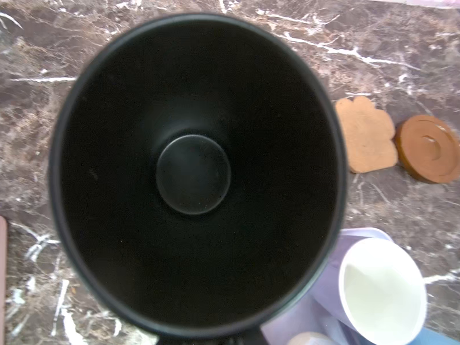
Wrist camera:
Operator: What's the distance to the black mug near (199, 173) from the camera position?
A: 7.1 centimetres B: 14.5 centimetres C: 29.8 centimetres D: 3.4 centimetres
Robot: B
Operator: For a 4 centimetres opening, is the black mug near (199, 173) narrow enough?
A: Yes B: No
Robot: B
